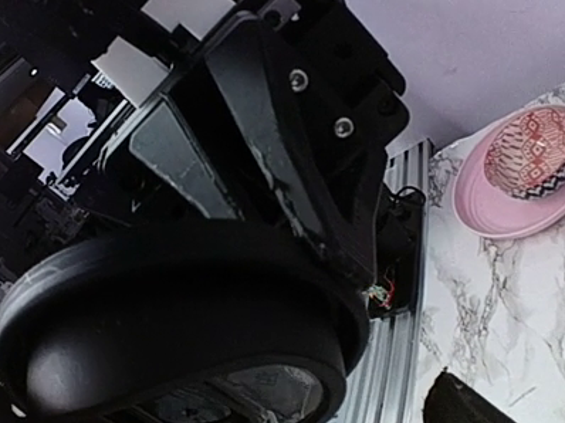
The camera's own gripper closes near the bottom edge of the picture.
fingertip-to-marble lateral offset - right by 314 millimetres
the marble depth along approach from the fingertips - 196 millimetres
